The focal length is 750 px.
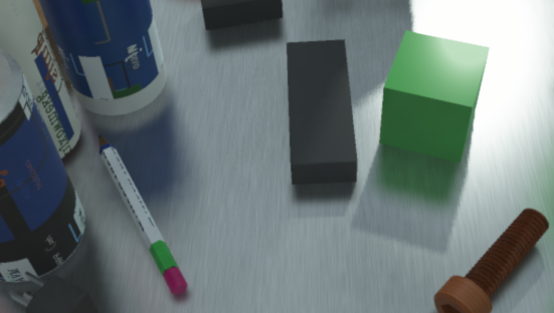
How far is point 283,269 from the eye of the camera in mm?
405

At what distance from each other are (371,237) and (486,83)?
137 mm

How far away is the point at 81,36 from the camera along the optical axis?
427mm

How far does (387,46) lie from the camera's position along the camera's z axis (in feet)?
1.659

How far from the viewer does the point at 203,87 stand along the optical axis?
492mm

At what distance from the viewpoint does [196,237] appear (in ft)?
1.378

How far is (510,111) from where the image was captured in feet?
1.524

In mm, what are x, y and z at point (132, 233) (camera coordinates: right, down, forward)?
(-82, 44, 424)

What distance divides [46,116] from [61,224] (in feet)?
0.230

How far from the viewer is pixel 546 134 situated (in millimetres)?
452

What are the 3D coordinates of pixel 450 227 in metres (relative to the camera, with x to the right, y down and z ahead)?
(0.095, 0.039, 0.416)

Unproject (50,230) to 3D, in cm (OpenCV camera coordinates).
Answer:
(-11.7, 3.8, 38.6)

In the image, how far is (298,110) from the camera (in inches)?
17.65

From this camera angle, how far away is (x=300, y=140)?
43.4cm
